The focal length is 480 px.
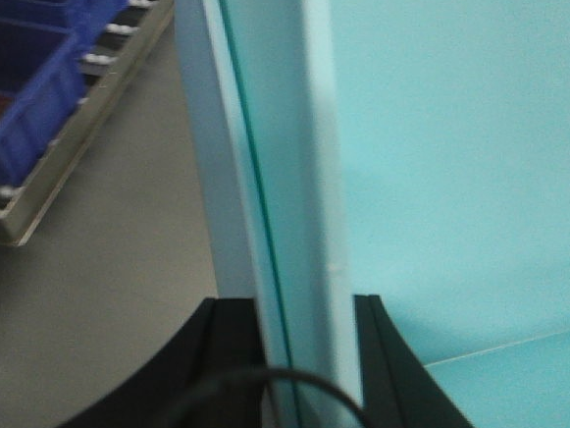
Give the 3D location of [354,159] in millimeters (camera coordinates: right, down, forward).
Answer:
(27, -22, 190)

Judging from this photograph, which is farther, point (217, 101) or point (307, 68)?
point (217, 101)

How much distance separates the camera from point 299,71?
2.75 inches

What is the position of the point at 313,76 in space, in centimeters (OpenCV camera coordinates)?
(0.4, -1.9, 6.7)

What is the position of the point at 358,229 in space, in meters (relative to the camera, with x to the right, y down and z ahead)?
(0.031, 0.006, 0.205)

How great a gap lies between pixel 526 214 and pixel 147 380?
0.612 ft

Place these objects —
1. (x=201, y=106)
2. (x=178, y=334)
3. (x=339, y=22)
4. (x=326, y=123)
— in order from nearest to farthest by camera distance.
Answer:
(x=326, y=123) < (x=178, y=334) < (x=201, y=106) < (x=339, y=22)

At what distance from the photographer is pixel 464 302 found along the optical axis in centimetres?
21.8

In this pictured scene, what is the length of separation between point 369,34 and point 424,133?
44mm

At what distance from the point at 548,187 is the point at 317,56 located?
0.608 ft

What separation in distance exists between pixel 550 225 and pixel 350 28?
12.5 centimetres

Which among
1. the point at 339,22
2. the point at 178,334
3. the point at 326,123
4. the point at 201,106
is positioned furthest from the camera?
the point at 339,22

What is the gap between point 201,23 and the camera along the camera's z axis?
0.116m

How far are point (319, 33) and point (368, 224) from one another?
0.140 m

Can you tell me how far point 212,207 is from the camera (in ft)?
0.513

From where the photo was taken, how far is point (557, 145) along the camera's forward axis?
0.212 meters

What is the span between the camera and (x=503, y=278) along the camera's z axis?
217 mm

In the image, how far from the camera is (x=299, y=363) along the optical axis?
0.274ft

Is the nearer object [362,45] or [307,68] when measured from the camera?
[307,68]

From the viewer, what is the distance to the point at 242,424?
7.6 cm

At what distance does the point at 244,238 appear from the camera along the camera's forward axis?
9.8cm

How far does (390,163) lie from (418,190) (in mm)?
17
